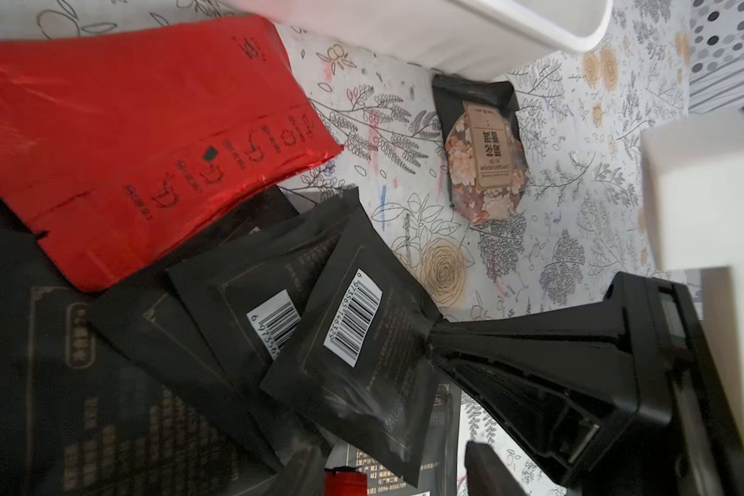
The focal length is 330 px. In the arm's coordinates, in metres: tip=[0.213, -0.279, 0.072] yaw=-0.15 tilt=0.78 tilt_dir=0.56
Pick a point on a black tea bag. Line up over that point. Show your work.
Black tea bag: pixel (352, 373)
Spot straight below the gripper: (340, 423)
Offset right in the image ≈ 0.008 m
Offset up in the image ≈ 0.015 m
Image right, in the arm's axes = (cos(yaw), sin(yaw)) = (cos(-0.15), sin(-0.15)) = (0.989, -0.149)
Image up, in the arm's axes = (-sin(yaw), cos(yaw)) = (0.149, 0.989)
Move = offset right × image right + offset up × image up = 0.008 × (0.989, -0.149) + 0.015 × (0.149, 0.989) = (0.010, 0.014) m
New position = tip + move = (0.213, -0.279) + (0.010, 0.014) = (0.223, -0.265) m
Distance to move = √(0.010² + 0.014²) = 0.017 m
Lined up to begin with (within 0.02 m)? 0.017 < 0.02, so yes
